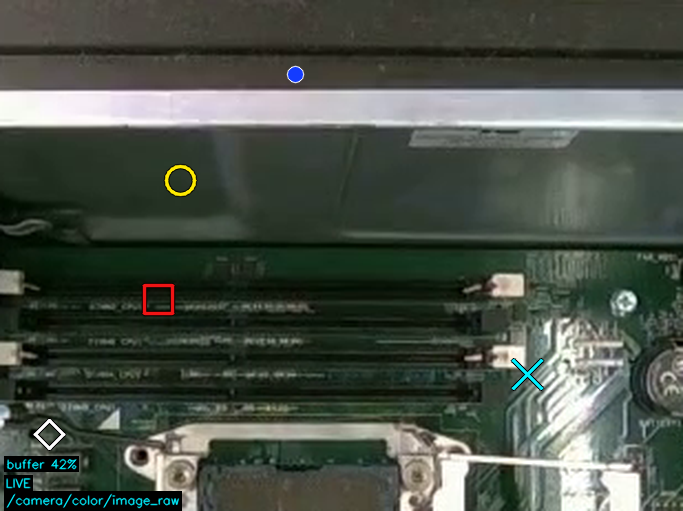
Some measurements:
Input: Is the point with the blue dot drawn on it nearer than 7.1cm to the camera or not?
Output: Nope.
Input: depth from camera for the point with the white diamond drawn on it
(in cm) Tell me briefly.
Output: I'd estimate 25.3cm.
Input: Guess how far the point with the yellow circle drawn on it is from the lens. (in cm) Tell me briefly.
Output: About 19.8cm from the camera.
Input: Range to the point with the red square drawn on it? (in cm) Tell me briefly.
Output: Its depth is about 26.1cm.
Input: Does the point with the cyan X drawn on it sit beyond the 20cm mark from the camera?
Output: Yep.
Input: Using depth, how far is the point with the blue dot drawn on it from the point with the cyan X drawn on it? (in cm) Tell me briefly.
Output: Straight line: 17.0cm.
